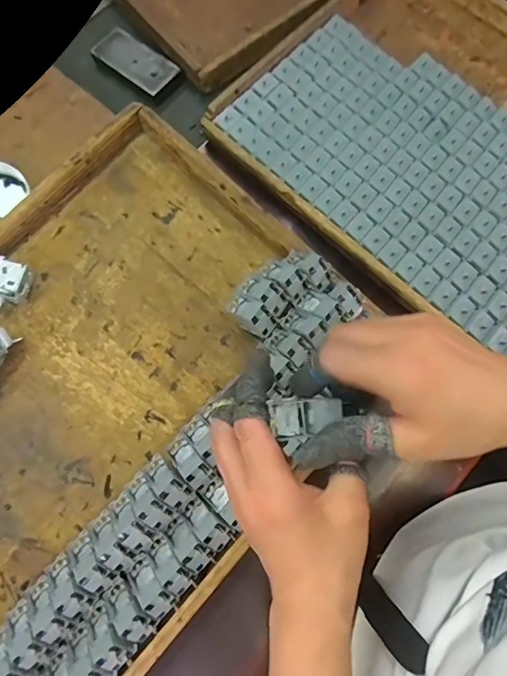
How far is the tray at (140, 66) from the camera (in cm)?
60.1
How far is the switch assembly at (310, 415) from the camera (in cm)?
28.7
